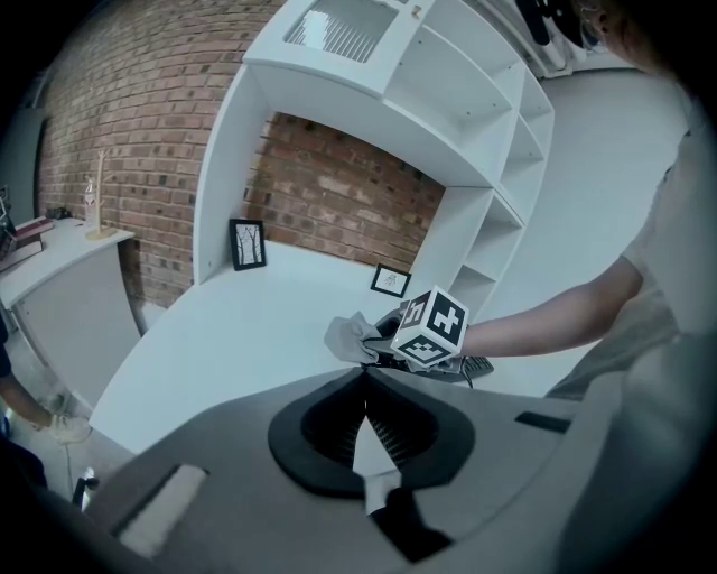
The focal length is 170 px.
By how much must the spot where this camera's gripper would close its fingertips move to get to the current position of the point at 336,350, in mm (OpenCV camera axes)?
(-57, 76, 209)

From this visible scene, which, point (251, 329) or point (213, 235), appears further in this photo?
point (213, 235)

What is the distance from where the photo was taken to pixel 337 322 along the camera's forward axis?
33.9 centimetres

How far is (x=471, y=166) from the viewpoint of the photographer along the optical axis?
0.360m

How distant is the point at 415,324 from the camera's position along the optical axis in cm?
19.7

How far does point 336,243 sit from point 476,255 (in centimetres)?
65.4

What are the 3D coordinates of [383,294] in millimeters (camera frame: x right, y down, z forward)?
(93, 39, 699)

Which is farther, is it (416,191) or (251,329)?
(416,191)

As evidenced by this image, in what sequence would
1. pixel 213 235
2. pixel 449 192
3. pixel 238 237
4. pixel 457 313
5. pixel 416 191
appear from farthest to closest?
pixel 416 191, pixel 449 192, pixel 238 237, pixel 213 235, pixel 457 313

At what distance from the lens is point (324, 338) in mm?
346

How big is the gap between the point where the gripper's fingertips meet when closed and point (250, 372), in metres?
0.223

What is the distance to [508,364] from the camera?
1.649ft

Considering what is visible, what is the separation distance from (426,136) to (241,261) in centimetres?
61.8

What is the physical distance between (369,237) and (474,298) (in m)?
0.554

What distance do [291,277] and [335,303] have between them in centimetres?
18.0

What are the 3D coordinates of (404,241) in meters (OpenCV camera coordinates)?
(0.201, -0.201, 0.755)

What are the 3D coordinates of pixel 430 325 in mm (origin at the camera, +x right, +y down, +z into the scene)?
(80, 47, 184)

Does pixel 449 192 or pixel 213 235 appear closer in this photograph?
pixel 213 235

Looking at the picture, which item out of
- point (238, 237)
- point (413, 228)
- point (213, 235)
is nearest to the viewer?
point (213, 235)

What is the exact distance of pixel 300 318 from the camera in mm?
376

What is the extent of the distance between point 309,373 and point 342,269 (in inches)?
17.57

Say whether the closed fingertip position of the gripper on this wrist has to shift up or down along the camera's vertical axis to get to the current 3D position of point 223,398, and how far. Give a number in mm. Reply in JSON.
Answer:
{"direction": "down", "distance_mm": 99}

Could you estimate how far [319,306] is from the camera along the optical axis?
0.452 metres

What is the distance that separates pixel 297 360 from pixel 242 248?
1.305 feet

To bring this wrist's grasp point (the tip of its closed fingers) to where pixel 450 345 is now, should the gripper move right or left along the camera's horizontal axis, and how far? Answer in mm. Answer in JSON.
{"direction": "right", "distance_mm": 98}

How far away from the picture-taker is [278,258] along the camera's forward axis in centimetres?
56.7

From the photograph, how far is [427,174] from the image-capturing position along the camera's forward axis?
22.05 inches
